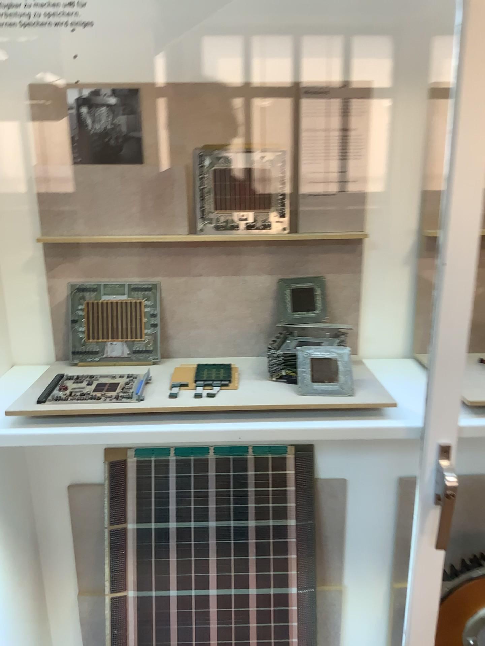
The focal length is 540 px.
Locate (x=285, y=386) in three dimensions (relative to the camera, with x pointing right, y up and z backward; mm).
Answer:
(88, -140, -1075)

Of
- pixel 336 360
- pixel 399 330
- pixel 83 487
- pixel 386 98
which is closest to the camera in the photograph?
pixel 336 360

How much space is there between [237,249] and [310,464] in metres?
0.58

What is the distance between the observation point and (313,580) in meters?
1.43

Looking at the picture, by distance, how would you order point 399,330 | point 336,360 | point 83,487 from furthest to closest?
point 83,487, point 399,330, point 336,360

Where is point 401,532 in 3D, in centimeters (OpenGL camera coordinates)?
(43, -58, -145)

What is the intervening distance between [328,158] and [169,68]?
1.26 feet

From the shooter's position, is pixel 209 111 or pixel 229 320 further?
pixel 229 320

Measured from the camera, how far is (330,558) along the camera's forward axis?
1436 mm

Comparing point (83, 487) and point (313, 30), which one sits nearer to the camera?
point (313, 30)

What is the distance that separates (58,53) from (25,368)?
0.68 meters

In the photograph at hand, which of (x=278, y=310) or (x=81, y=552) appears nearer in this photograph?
(x=278, y=310)

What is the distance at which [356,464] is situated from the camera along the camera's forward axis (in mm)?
1381

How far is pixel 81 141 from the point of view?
1144 mm

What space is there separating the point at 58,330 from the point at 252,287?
0.46m

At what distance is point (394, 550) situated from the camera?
4.82ft

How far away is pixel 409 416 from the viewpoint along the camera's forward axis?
1.01m

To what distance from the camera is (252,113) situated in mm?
1143

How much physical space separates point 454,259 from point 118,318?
0.72 meters

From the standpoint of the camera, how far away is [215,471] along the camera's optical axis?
4.45 ft

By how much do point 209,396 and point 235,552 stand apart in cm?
55

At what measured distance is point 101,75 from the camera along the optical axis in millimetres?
1127

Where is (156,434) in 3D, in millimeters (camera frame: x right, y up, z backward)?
(-155, -216, -982)
